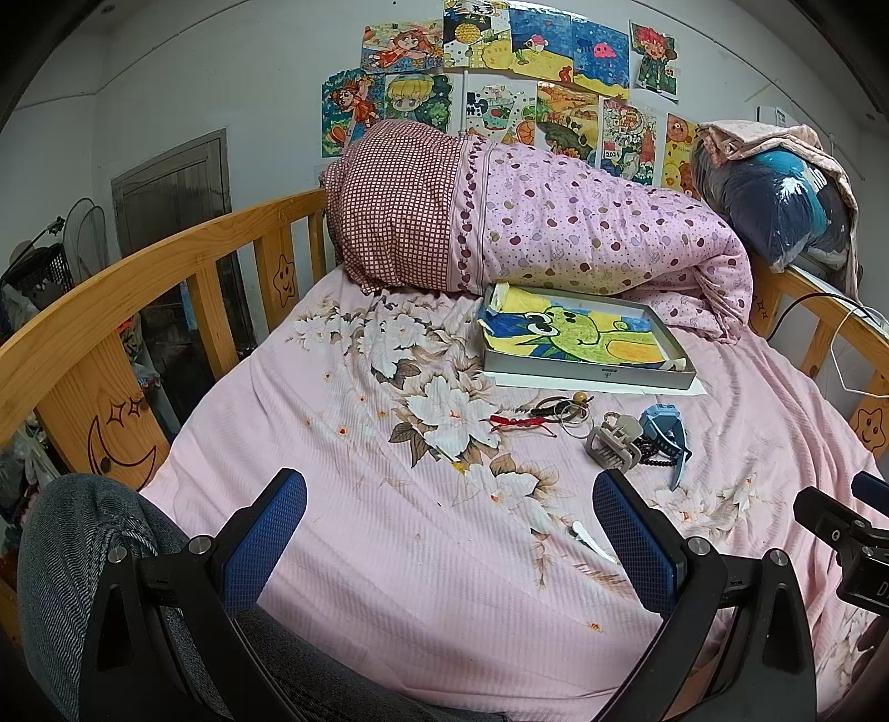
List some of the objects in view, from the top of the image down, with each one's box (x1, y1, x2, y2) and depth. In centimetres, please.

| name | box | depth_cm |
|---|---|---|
| pink folded quilt | [323, 121, 752, 341] | 59.4 |
| gray shallow box | [479, 285, 696, 390] | 47.3 |
| yellow and blue painting | [480, 287, 666, 368] | 60.0 |

